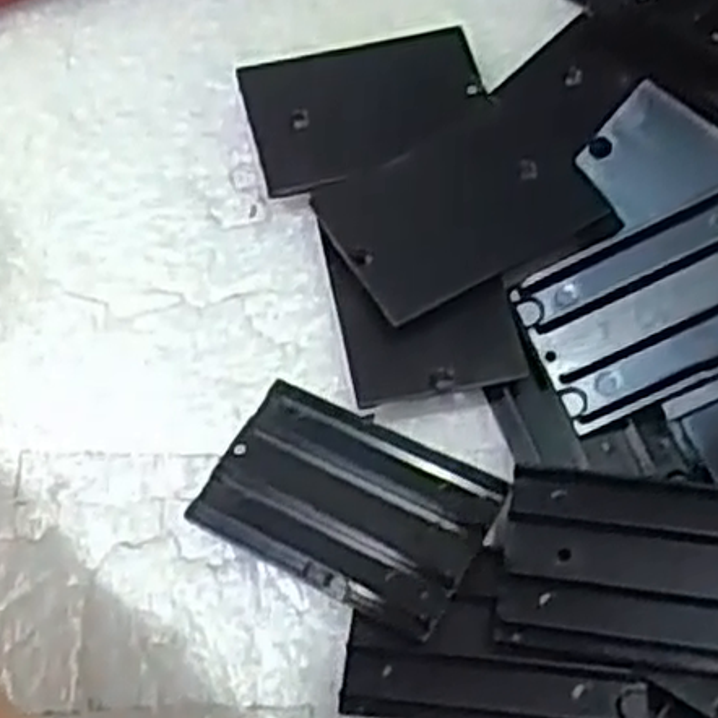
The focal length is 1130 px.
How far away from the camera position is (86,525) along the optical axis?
0.747ft

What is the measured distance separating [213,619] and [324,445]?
40mm

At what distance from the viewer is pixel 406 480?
8.69 inches

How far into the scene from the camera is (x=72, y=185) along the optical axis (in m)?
0.259

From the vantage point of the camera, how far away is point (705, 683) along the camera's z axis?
198mm

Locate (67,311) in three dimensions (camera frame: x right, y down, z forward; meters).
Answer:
(-0.063, -0.010, 0.245)

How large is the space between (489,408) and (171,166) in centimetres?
9.3

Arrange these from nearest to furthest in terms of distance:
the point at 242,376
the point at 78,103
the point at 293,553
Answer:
the point at 293,553 → the point at 242,376 → the point at 78,103

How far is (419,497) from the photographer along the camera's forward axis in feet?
0.716

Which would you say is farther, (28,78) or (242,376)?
(28,78)

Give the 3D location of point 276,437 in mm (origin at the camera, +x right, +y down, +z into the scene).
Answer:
(-17, 16, 231)

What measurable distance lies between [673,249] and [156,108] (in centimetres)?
12.4

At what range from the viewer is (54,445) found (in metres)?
0.232

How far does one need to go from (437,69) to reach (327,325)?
7.0 centimetres

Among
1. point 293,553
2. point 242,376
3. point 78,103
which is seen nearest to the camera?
point 293,553

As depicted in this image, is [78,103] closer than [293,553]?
No

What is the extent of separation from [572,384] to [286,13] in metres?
0.122

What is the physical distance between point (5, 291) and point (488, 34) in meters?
0.131

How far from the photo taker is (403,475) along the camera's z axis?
22.1 cm

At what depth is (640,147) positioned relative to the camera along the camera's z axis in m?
0.249

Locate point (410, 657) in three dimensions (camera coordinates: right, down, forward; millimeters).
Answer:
(9, 55, 206)

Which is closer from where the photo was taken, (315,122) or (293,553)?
(293,553)

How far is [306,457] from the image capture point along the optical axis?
0.227 m
